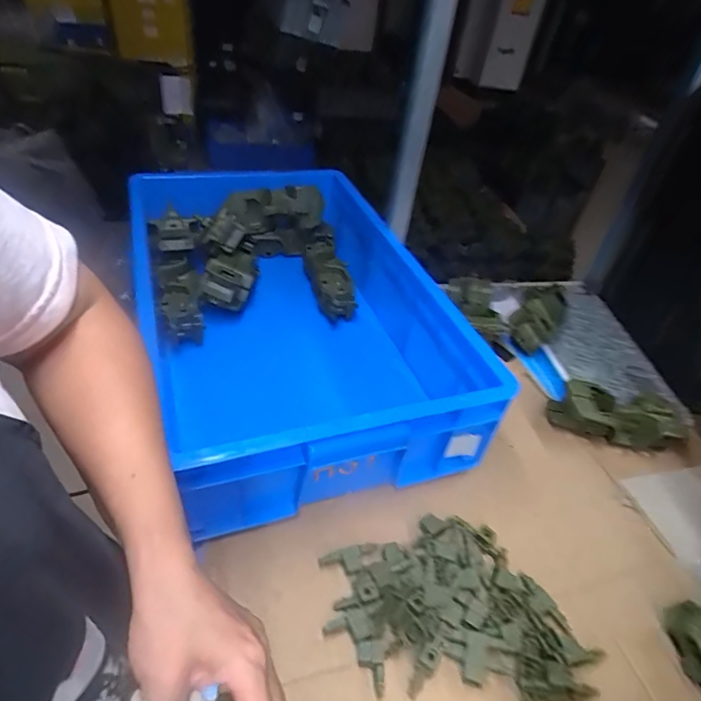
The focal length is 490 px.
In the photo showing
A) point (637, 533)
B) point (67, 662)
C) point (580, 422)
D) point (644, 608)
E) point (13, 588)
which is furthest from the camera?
point (580, 422)

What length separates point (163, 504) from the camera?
0.289 meters

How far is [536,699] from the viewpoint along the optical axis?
45.0cm

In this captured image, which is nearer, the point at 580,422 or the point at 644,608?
the point at 644,608

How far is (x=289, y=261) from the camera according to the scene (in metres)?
0.961

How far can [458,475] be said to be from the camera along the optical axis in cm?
62.5

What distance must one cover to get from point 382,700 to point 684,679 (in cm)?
30.8

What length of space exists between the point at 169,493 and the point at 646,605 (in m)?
0.528

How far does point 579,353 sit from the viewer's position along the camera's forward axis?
0.871 m

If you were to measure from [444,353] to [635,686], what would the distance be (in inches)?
16.21

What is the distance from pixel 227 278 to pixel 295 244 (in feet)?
0.703

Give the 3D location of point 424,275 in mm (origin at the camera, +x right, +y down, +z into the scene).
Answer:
(109, -110, 711)

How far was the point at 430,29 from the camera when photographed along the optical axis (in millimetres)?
653

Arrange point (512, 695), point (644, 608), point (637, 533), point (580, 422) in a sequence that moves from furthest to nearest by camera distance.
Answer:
point (580, 422) > point (637, 533) > point (644, 608) > point (512, 695)

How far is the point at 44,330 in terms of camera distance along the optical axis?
0.303m

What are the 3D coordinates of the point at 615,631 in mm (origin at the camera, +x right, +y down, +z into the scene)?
(280, 297, 512)

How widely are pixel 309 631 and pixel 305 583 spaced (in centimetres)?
4.8

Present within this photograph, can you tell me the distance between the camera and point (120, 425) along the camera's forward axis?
0.306 m

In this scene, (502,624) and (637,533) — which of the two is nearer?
(502,624)

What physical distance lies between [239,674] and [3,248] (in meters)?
0.257

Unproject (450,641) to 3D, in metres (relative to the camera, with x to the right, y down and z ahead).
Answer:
(0.100, 0.291, 0.486)

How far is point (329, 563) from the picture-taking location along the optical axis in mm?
528

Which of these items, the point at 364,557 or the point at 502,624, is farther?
the point at 364,557
